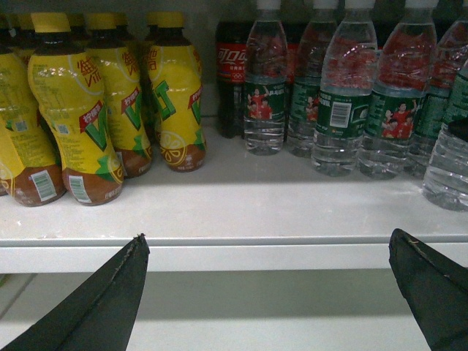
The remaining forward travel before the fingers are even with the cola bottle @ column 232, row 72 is 41 cm.
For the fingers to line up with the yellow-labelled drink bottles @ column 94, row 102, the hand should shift 16 cm left.
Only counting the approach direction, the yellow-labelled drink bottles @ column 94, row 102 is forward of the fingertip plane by 23 cm.
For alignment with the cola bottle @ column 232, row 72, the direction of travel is left.
